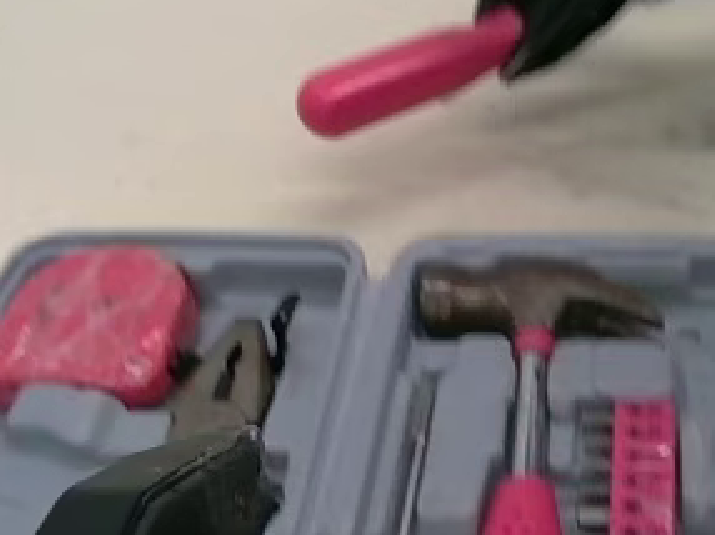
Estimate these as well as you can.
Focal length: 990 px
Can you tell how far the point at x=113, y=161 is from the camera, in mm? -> 407
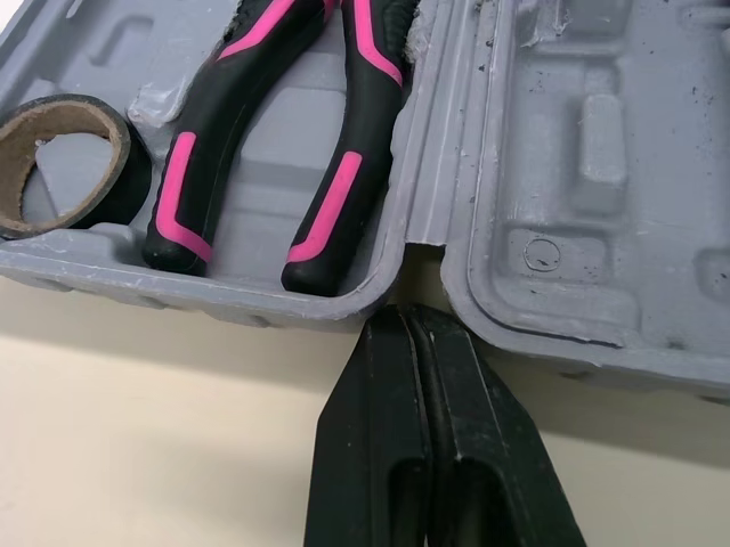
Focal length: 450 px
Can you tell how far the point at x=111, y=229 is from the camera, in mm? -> 104
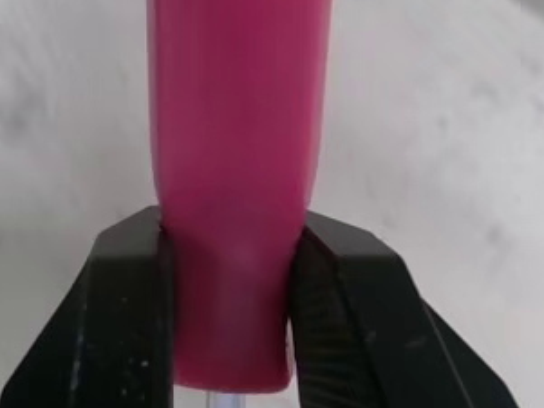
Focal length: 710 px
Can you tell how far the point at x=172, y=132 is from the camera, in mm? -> 83
